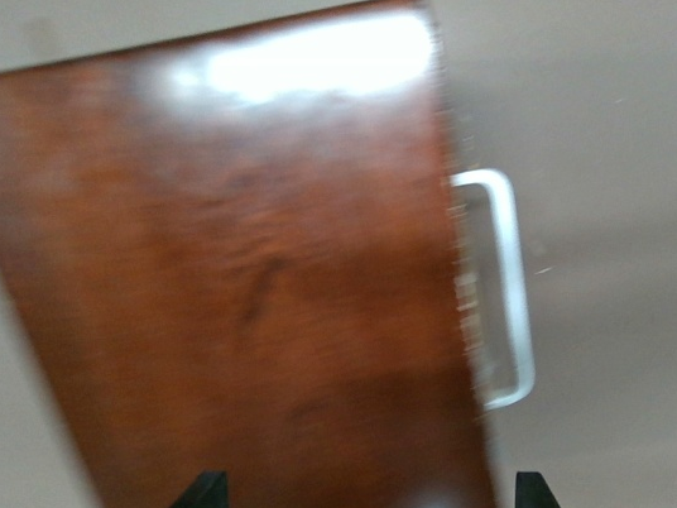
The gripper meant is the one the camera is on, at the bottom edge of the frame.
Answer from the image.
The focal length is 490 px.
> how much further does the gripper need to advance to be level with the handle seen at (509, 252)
approx. 0.316 m
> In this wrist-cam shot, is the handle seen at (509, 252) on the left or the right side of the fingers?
right
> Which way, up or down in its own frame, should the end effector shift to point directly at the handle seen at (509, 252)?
up
